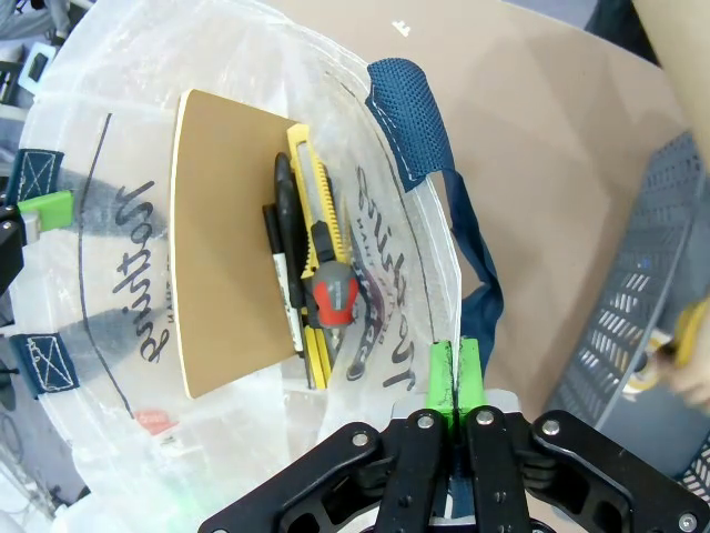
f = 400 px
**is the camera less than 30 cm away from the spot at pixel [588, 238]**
Nope

